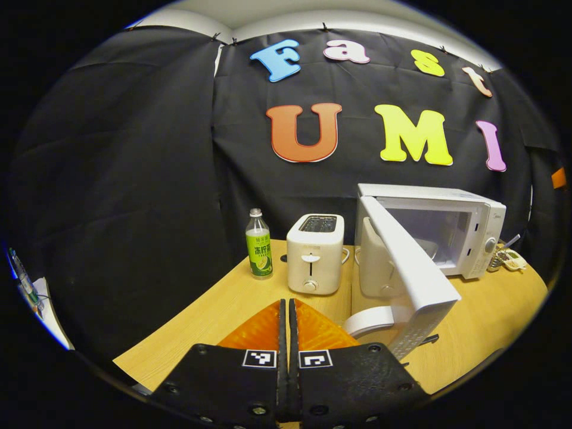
| the spot at (266, 342) or the spot at (202, 164) nearer camera | The spot at (266, 342). |
| camera range to the spot at (310, 223) | 0.469 meters. |
| 3D distance between the spot at (251, 191) and the spot at (208, 285) | 0.520 meters. |
| the spot at (202, 129) camera depth | 0.649 meters. |
| depth of the spot at (208, 285) | 0.769 meters. |
